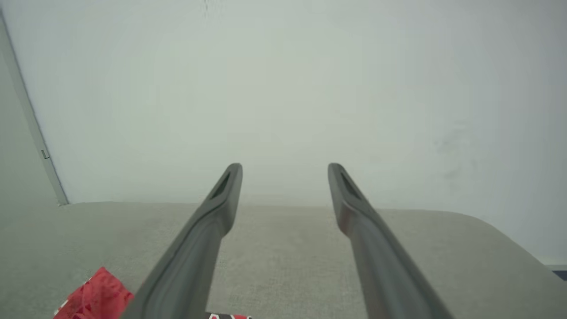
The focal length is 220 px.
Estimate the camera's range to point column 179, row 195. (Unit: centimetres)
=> 75.8 cm
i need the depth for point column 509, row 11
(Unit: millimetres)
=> 467 mm
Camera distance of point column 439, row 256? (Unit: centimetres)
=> 32.9 cm
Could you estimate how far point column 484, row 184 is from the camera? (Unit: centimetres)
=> 58.2 cm
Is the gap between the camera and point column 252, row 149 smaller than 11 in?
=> no
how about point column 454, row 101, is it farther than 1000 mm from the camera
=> no
